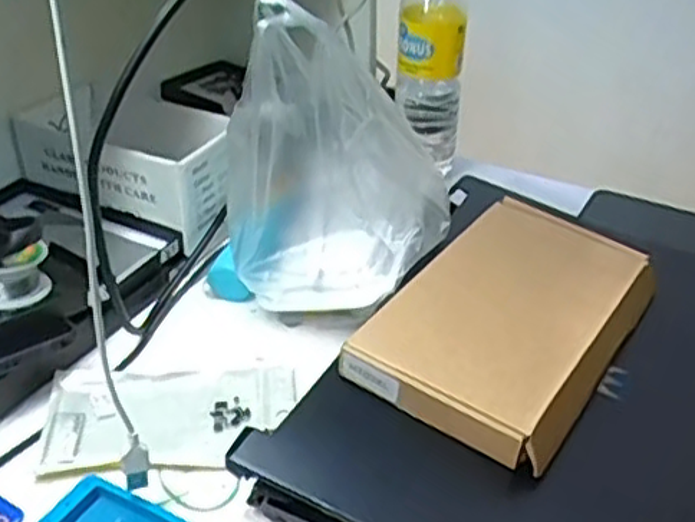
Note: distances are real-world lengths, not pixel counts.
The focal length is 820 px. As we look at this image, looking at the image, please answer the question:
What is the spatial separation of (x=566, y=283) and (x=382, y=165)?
6.10 inches

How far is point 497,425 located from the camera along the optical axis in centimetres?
45.3

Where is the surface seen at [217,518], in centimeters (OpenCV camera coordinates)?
(-7.4, 14.6, 46.9)

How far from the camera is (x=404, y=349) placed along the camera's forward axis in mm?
496

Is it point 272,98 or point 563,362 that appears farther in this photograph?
point 272,98

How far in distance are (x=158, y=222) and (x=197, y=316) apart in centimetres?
9.2

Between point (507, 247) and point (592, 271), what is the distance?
63 mm

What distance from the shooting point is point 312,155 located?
61.0 centimetres

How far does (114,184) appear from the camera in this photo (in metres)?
0.68

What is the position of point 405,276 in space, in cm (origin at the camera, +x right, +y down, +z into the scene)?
(4.2, 1.1, 59.6)

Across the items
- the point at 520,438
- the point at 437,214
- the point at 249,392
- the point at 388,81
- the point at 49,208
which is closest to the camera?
the point at 520,438

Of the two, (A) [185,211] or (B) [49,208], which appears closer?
(A) [185,211]

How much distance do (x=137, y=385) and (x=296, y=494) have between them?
169mm

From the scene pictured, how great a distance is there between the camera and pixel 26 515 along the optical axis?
473mm

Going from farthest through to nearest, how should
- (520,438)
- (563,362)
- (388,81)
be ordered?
(388,81), (563,362), (520,438)

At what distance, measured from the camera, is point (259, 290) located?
614 millimetres

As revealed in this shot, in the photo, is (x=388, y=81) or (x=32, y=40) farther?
(x=388, y=81)

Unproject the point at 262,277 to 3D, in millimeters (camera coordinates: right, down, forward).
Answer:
(-63, 12, 608)

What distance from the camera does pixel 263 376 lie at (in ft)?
1.88

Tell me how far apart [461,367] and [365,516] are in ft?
0.36

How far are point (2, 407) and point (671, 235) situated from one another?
0.57 m

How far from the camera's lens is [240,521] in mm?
469

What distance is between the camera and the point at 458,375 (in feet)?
1.57
